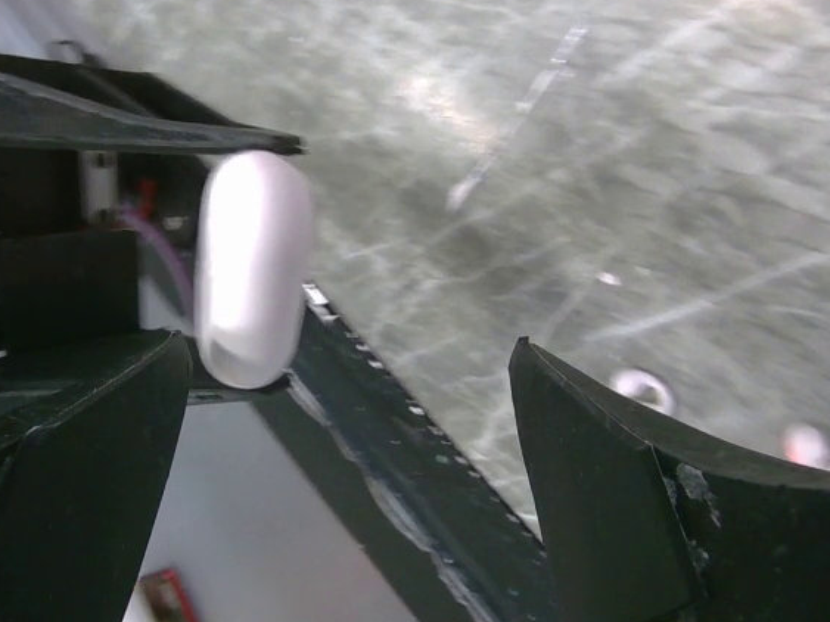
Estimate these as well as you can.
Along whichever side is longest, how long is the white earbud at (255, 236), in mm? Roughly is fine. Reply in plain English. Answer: I'd say 65mm.
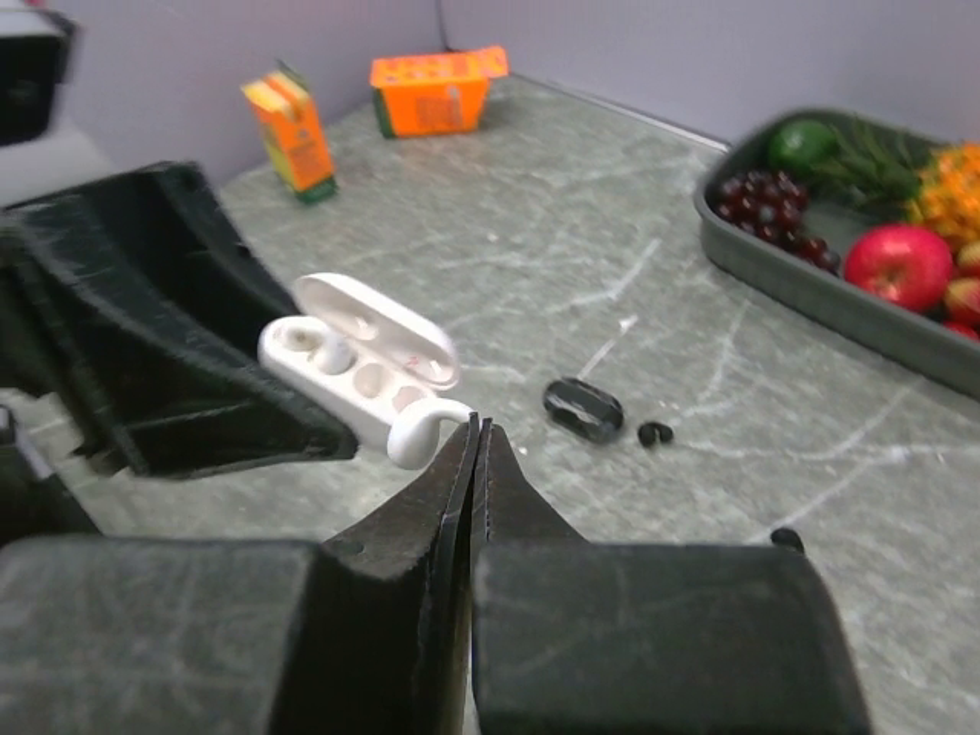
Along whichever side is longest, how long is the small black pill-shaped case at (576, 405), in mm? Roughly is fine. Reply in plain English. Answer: I'd say 65mm.
